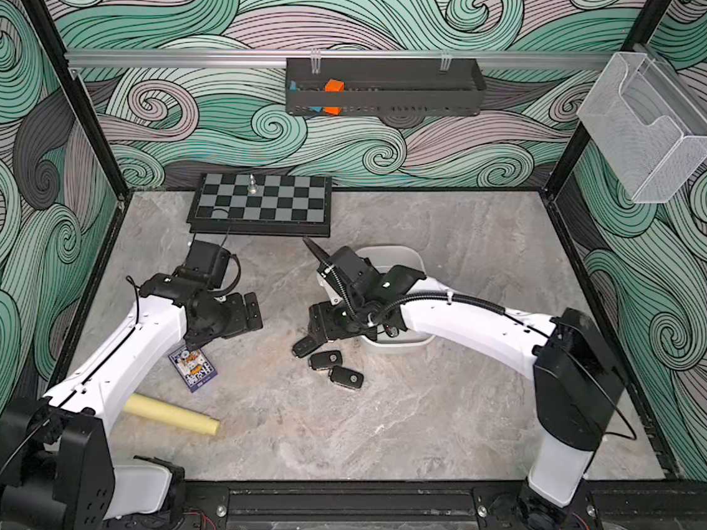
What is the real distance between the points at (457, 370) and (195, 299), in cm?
57.4
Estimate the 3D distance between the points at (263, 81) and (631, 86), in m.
0.779
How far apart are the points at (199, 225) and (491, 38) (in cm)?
78.7
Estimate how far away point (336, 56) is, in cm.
95.6
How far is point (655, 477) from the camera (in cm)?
78.4
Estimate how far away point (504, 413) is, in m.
0.861
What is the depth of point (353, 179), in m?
1.258
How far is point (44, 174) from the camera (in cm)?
93.5
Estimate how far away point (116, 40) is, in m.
0.957
